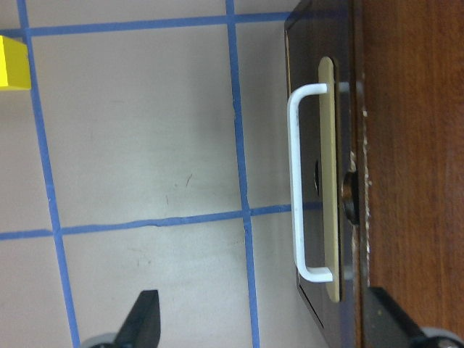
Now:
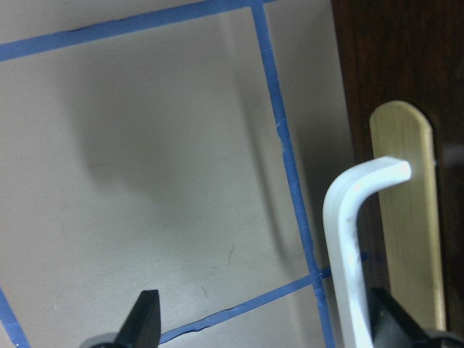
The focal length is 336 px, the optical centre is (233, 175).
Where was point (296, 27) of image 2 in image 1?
[255, 41]
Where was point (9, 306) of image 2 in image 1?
[51, 173]
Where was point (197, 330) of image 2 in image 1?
[158, 225]
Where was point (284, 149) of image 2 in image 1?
[236, 117]
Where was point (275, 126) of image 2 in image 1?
[232, 100]
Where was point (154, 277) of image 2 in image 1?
[137, 180]
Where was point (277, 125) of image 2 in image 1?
[233, 100]
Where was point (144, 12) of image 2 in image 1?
[163, 19]
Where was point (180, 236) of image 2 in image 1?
[159, 158]
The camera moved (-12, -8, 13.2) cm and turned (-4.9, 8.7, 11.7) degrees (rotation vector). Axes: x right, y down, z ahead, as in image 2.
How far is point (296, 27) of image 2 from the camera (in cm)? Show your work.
Same point in image 1: (255, 41)
Lens distortion: small
With the camera's turn undone = (255, 41) rotated by (4.9, -8.7, -11.7) degrees = (172, 9)
Shift in x = 172 - 296 = -124 px
Pixels from centre = 172 - 233 = -61 px
Depth = (focal length * move right - pixels from centre * move ahead) / shift = (336 * (-12) - (-61) * 13.2) / (-124) = (-4032 - (-805.2)) / (-124) = -3226.8 / (-124) = 26.0 cm
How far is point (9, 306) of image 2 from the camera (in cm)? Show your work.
Same point in image 1: (51, 173)
Lens distortion: small
With the camera's turn undone = (51, 173) rotated by (4.9, -8.7, -11.7) degrees = (-20, 189)
Shift in y = 189 - 306 = -117 px
Pixels from centre = 189 - 175 = 14 px
Depth = (focal length * move down - pixels from centre * move ahead) / shift = (336 * (-8) - 14 * 13.2) / (-117) = (-2688 - 184.8) / (-117) = -2872.8 / (-117) = 24.6 cm
